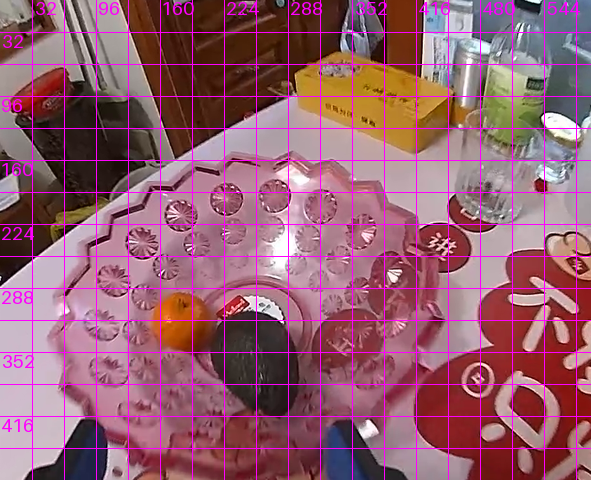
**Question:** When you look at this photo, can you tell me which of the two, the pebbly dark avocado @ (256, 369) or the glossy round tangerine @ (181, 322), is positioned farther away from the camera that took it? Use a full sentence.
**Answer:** Of the two, the pebbly dark avocado @ (256, 369) and the glossy round tangerine @ (181, 322), the farther is the glossy round tangerine.

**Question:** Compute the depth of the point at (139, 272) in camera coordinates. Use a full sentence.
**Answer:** The point at (139, 272) lies at roughly 340 millimetres from the camera.

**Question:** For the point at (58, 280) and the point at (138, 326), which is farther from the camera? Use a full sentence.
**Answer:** Of the point at (58, 280) and the point at (138, 326), the more distant from the viewpoint is the point at (58, 280).

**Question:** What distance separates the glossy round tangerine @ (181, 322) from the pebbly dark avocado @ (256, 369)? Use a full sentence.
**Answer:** From the glossy round tangerine @ (181, 322) to the pebbly dark avocado @ (256, 369) it is 79 millimetres.

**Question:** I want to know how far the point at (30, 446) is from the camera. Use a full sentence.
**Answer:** The estimated depth of the point at (30, 446) from the camera is 266 millimetres.

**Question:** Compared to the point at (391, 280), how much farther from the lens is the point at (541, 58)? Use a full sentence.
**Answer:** How much farther the point at (541, 58) is than the point at (391, 280) from the camera: 73 millimetres.

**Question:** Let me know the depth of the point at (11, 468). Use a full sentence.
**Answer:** Relative to the camera, the point at (11, 468) sits at a depth of 251 millimetres.

